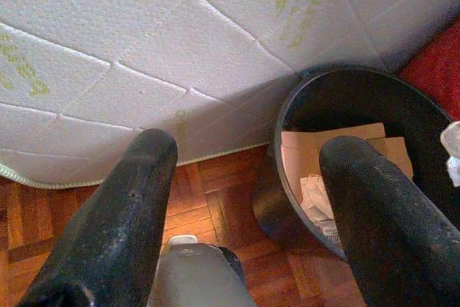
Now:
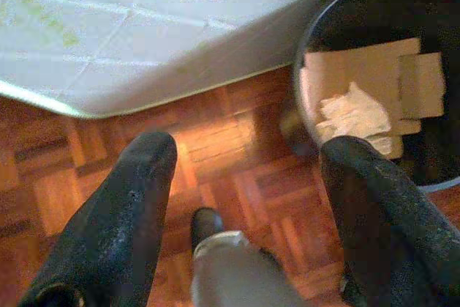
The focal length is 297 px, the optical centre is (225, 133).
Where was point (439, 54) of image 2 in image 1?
[402, 138]
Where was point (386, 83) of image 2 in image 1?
hidden
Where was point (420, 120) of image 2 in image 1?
hidden
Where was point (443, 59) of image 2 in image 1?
[406, 143]
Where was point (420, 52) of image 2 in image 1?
[385, 136]
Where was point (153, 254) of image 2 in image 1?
on the gripper
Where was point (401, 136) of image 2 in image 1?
hidden
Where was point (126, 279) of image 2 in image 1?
on the gripper
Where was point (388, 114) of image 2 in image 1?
hidden
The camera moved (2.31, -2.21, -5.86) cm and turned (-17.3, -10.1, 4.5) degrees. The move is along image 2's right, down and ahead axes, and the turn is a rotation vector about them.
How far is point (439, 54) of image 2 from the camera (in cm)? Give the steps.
In image 1: (402, 138)
Lens distortion: too large to triangulate
Depth ≈ 43.9 cm
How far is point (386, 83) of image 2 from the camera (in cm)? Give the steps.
In image 1: hidden, so can't triangulate
Depth ≈ 48.5 cm
